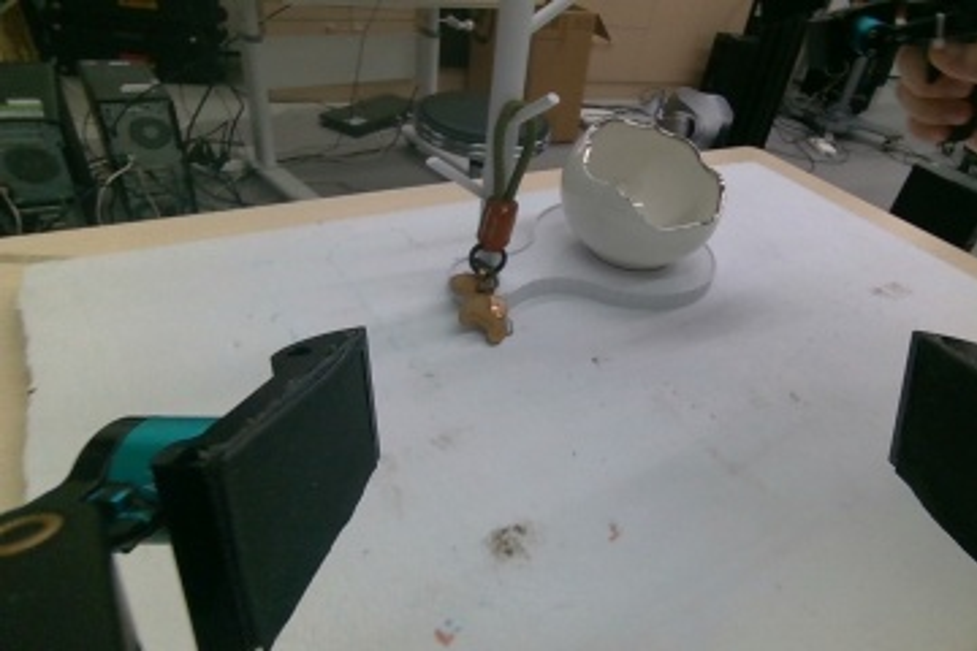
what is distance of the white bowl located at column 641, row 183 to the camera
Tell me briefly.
0.528 metres, roughly.
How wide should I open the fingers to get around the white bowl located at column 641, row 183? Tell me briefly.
Around 0.126 metres, I'd say.
